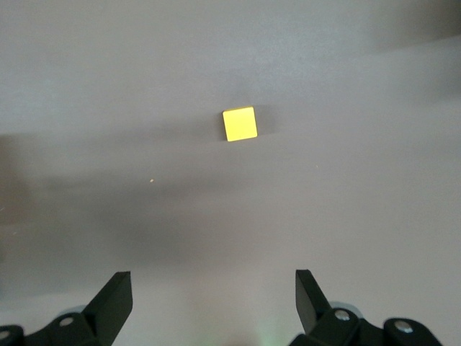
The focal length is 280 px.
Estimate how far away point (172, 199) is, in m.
0.541
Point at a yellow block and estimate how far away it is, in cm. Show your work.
Pixel: (239, 119)
Edge pixels: (237, 108), (242, 139)
Size in the image = √((242 − 237)² + (139 − 108)²) = 31 px
Physical size ≈ 5.2 cm
Depth = focal length × physical size ÷ size in the image = 280 × 5.2 ÷ 31 = 47.0 cm
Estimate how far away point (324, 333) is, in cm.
9.5
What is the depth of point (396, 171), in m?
0.513
